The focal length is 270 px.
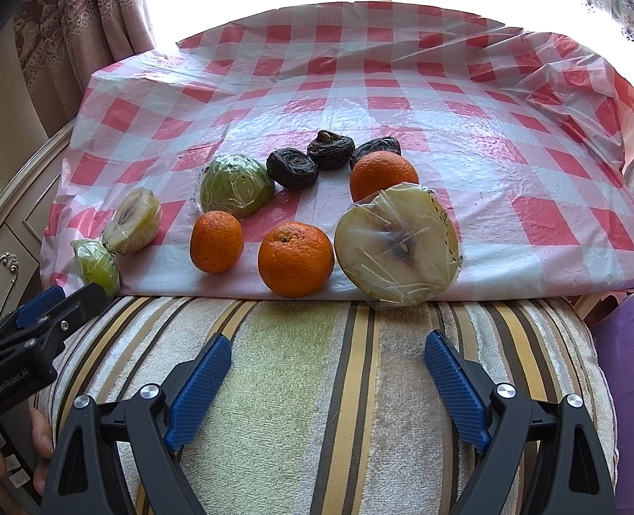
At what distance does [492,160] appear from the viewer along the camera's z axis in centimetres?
20.9

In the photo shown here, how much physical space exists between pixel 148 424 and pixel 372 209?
0.133 metres

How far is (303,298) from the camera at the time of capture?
0.145 metres

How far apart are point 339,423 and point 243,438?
3.6 cm

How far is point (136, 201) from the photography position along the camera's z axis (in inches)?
7.33

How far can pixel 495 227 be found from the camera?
16.0 centimetres

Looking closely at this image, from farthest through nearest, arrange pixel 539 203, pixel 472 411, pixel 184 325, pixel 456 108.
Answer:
pixel 456 108, pixel 539 203, pixel 184 325, pixel 472 411

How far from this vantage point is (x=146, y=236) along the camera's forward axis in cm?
18.4

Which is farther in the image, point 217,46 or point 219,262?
point 217,46

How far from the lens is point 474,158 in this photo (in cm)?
21.2

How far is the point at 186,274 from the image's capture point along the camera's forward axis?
0.173 m

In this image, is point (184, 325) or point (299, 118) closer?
point (184, 325)

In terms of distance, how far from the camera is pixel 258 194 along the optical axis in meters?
0.191

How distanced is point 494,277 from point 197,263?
179mm

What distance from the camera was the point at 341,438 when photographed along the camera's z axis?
0.077 meters

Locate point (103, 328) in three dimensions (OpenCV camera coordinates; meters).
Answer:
(-0.148, 0.047, 0.138)

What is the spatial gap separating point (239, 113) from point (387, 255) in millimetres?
350

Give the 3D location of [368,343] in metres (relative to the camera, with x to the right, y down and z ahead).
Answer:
(0.023, 0.038, 0.113)

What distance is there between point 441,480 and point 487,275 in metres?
0.118

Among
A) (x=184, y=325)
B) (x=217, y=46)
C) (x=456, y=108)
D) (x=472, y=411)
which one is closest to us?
(x=472, y=411)

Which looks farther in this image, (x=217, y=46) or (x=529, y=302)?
(x=217, y=46)

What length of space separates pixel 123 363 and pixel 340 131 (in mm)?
277

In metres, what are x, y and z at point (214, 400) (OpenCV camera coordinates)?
(-0.042, 0.057, 0.091)
